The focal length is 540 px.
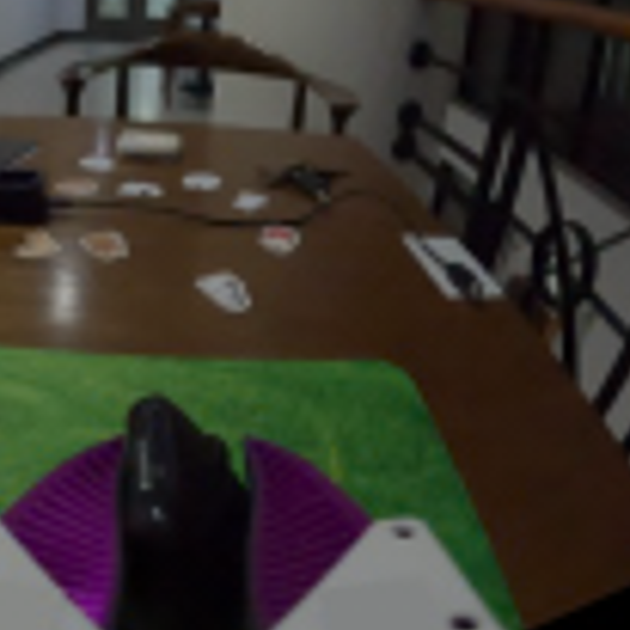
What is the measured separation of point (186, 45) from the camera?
1.166 m

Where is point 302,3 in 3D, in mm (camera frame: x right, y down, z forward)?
(5, -886, 1362)

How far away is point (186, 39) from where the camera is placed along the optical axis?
115.7 cm

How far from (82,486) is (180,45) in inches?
50.59

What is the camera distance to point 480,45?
15.776ft

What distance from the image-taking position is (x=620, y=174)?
3.620 m

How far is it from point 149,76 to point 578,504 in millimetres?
4763

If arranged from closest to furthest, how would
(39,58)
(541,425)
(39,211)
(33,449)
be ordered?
(33,449)
(541,425)
(39,211)
(39,58)

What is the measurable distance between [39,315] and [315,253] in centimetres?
22.0

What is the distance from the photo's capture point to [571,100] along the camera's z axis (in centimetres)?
385.8

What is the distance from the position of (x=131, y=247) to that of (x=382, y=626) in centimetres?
34.9

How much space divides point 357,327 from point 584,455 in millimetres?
173

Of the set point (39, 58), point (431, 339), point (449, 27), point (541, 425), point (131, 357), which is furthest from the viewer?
point (39, 58)

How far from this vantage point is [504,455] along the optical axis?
10.80 inches

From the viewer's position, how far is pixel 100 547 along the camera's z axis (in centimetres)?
9.5

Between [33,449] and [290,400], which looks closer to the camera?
[33,449]

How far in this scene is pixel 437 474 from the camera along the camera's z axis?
25.5 cm

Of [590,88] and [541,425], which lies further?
[590,88]

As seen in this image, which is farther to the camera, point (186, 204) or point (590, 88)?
point (590, 88)

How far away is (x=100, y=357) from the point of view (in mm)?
273

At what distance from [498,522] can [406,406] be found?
87 millimetres

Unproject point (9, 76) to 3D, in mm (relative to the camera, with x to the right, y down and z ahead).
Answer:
(-2554, -2033, 3706)

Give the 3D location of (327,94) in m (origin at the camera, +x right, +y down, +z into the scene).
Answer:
(0.042, -0.470, 1.096)
